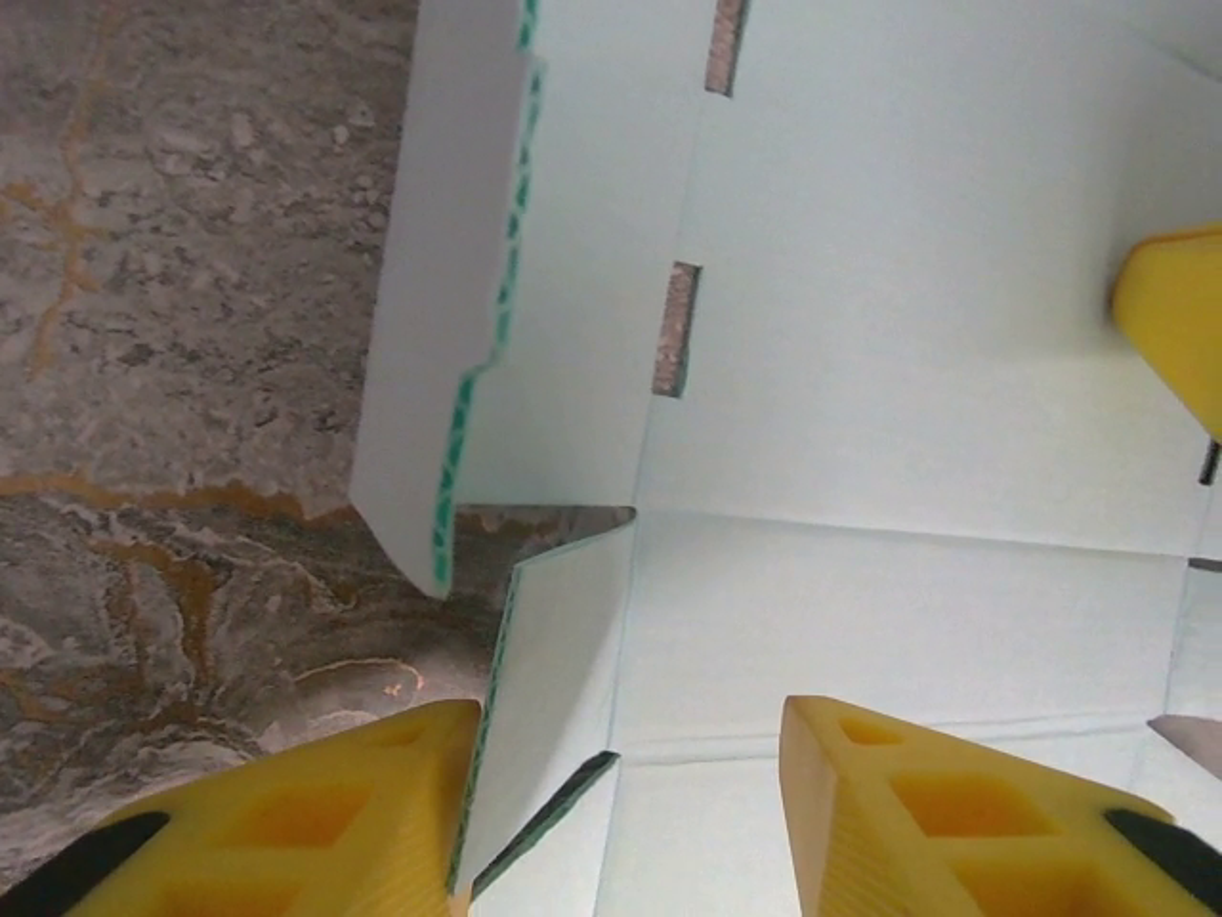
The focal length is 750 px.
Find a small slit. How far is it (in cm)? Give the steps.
Pixel: (684, 276)
Edge pixels: (666, 396), (684, 264)
Size in the image = √((684 - 666)² + (396 - 264)²) = 133 px
Actual size ≈ 2.0 cm
Distance = focal length × actual size / size in the image = 750 × 2.0 / 133 = 11.3 cm
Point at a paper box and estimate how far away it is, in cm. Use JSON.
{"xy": [919, 495], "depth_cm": 14.1}
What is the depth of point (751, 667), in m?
0.131
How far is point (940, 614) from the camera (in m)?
0.148
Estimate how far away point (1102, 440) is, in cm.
16.0
